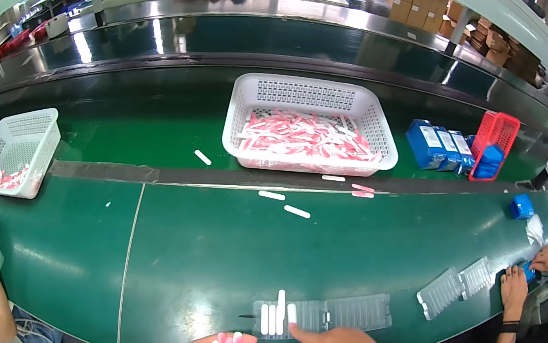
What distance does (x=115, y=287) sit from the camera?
0.35 metres

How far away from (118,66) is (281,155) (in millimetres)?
722

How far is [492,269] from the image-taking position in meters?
0.42

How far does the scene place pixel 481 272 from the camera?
41.4cm

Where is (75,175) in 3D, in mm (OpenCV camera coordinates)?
(-475, 11, 465)

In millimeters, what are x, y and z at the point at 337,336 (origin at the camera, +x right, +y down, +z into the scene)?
(86, 223, 281)

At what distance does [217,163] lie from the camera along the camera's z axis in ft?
1.74

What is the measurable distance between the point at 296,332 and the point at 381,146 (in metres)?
0.42

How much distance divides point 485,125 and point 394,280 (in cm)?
51.6

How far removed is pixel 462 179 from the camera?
58.4 centimetres

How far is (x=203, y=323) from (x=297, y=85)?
57.1 cm

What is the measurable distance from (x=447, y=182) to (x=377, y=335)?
1.477 ft

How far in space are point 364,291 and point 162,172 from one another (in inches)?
18.21

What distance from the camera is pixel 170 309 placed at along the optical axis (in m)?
0.35

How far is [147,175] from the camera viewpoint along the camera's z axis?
19.19 inches

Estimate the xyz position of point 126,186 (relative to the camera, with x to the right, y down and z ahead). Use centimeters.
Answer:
(-30.9, 3.2, 46.5)

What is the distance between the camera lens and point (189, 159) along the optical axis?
1.720ft

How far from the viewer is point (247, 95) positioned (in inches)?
24.31
